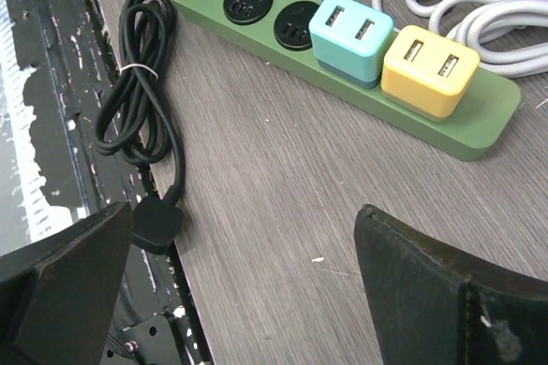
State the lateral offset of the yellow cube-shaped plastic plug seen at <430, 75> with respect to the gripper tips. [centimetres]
9.2 to the right

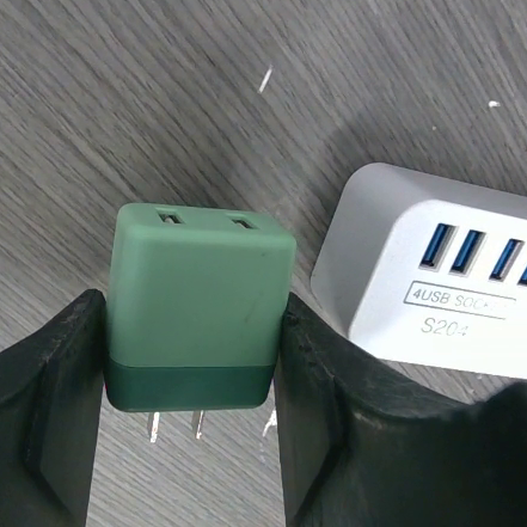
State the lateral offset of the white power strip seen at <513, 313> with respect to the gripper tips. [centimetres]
9.3 to the right

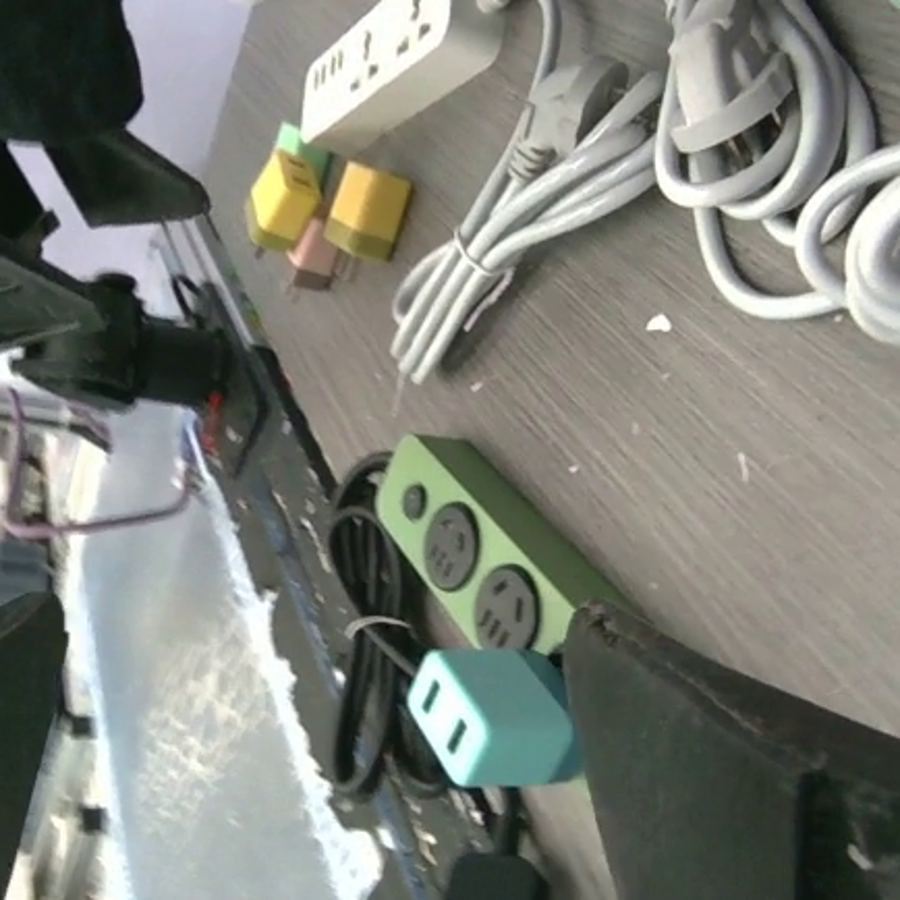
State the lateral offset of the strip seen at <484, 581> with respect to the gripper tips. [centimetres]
6.4 to the right

